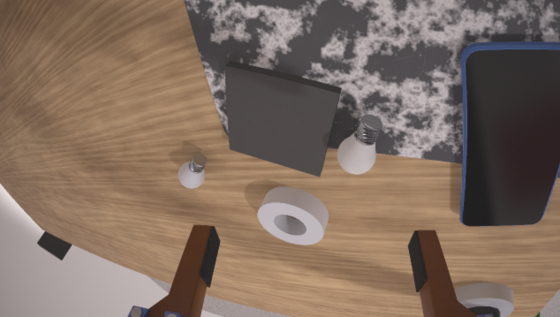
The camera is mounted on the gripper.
Query: By how much does the camera's distance to the tile at pixel 279,116 exceed its distance to the phone at pixel 514,128?
Result: 64 mm
Query: Please determine how far apart point 421,119 and the bulb at pixel 360,146 are.
Result: 43 mm
Query: For point 83,230 and point 56,15, how much farther from the camera is the first?
Result: 516 mm
Query: Tell me: point 89,171 or the bulb at pixel 360,146, which is nearer the camera?
Result: the bulb at pixel 360,146
Query: Distance of point 421,119 from the lens?
Result: 172 mm
